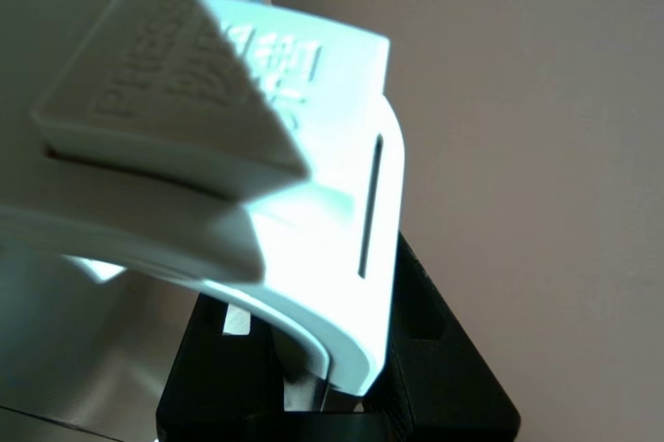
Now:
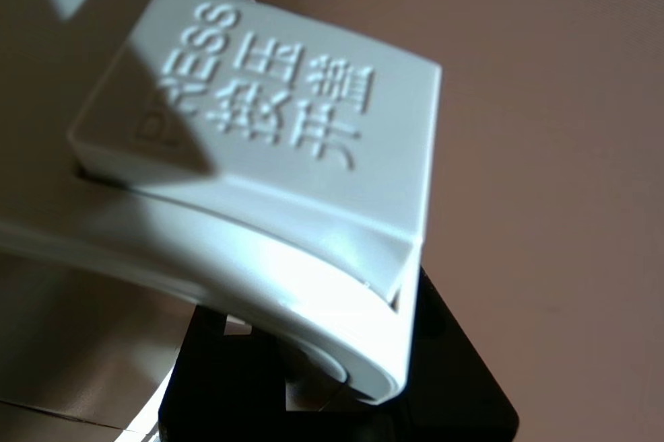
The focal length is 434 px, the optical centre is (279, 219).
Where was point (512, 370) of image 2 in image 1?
[600, 360]
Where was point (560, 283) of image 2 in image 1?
[639, 256]
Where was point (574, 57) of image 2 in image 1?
[610, 9]
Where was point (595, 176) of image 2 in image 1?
[659, 132]
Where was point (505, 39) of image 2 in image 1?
[530, 5]
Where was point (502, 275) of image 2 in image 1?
[570, 256]
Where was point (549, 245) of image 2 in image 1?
[619, 216]
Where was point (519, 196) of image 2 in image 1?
[574, 167]
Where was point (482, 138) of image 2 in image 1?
[523, 113]
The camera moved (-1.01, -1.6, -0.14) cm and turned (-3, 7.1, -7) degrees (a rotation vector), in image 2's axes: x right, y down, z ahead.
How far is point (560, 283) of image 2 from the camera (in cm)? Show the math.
Same point in image 1: (639, 256)
Lens distortion: small
Corrected for the turn = (639, 256) rotated by (3, -7.1, 7) degrees = (550, 268)
Disparity in y = 268 - 283 = -15 px
Pixels from centre = 268 - 219 = 49 px
Depth = (focal length * move down - pixels from centre * move ahead) / disparity = (434 * (-1.6) - 49 * (-0.14)) / (-15) = (-694.4 - (-6.86)) / (-15) = -687.54 / (-15) = 45.8 cm
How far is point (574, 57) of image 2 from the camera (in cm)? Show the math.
Same point in image 1: (610, 9)
Lens distortion: small
Corrected for the turn = (610, 9) rotated by (3, -7.1, 7) degrees = (561, 36)
Disparity in y = 36 - 57 = -21 px
Pixels from centre = 36 - 219 = -183 px
Depth = (focal length * move down - pixels from centre * move ahead) / disparity = (434 * (-1.6) - (-183) * (-0.14)) / (-21) = (-694.4 - 25.62) / (-21) = -720.02 / (-21) = 34.3 cm
